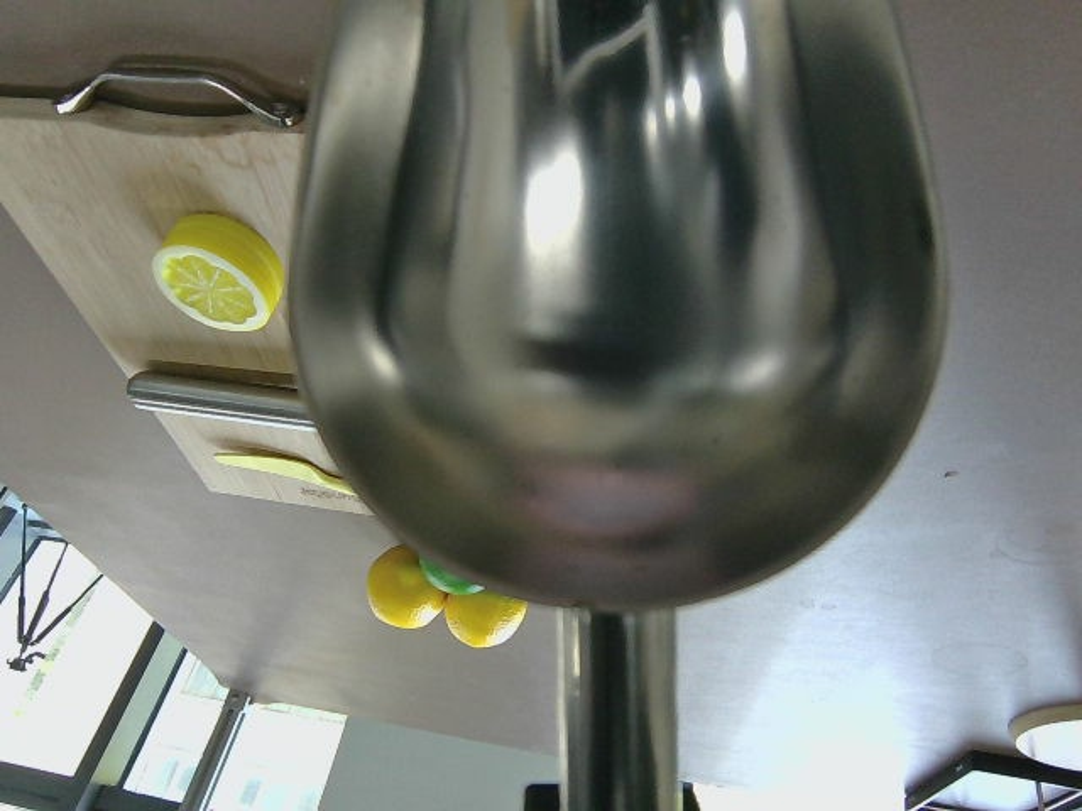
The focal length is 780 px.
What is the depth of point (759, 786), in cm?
100.8
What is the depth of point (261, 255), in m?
0.380
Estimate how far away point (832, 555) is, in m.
0.538
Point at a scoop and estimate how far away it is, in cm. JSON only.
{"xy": [617, 279], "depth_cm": 10.2}
